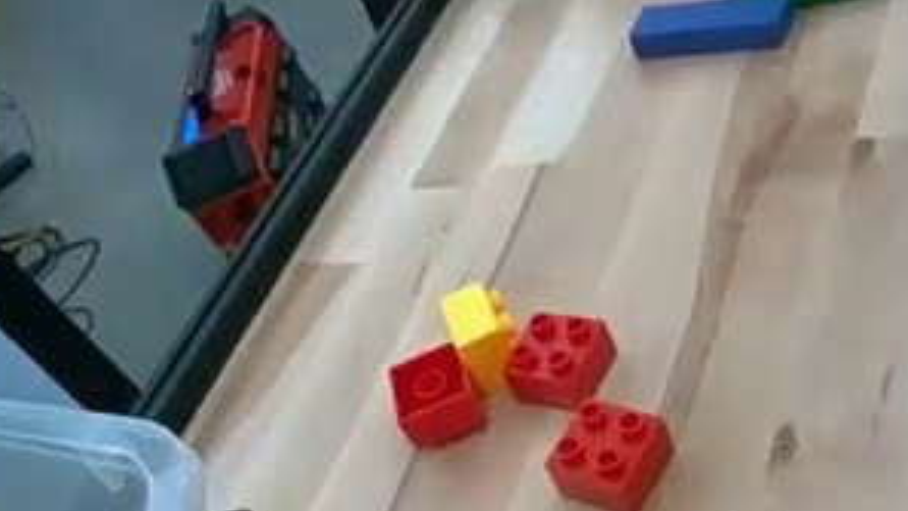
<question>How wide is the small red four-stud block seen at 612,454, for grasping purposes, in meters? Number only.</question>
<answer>0.036</answer>
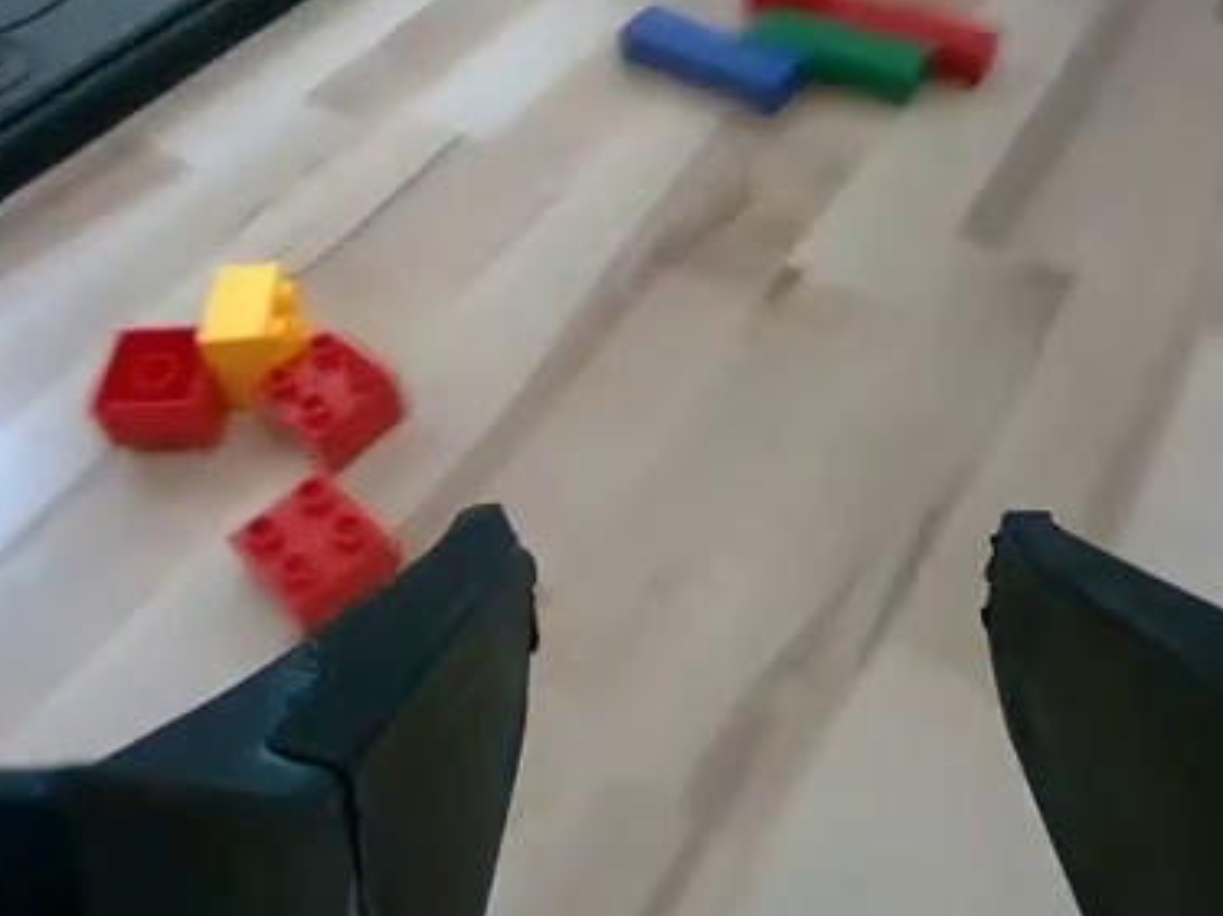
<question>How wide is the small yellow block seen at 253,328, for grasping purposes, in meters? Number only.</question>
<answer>0.035</answer>
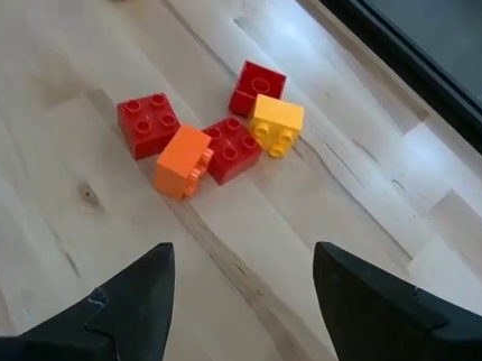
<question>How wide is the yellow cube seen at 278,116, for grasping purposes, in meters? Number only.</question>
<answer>0.033</answer>
